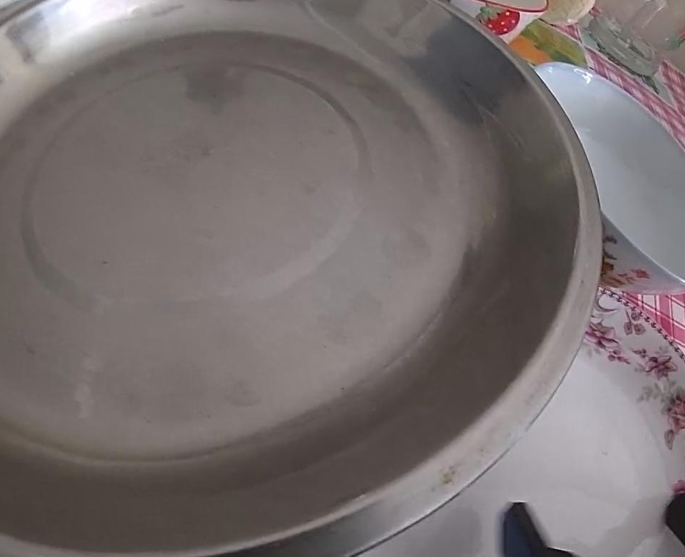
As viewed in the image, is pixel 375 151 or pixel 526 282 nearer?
pixel 526 282

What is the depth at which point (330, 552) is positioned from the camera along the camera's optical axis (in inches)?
2.20

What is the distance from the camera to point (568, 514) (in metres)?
0.123

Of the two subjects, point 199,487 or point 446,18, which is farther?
point 446,18

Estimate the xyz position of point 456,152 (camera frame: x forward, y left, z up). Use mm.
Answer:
(152, -39, 47)

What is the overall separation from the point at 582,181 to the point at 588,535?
12.2cm

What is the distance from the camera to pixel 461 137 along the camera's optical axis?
0.152 m

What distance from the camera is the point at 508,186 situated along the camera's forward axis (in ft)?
0.438

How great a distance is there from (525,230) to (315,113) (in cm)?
8.2

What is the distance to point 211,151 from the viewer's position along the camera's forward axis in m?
0.135

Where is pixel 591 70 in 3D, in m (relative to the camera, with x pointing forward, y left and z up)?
(0.287, -0.185, 0.180)

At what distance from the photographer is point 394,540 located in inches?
4.28

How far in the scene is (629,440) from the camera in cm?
14.0

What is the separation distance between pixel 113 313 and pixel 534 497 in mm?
141

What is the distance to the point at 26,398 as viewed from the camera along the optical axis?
88 mm

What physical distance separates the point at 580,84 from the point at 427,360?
0.521 ft
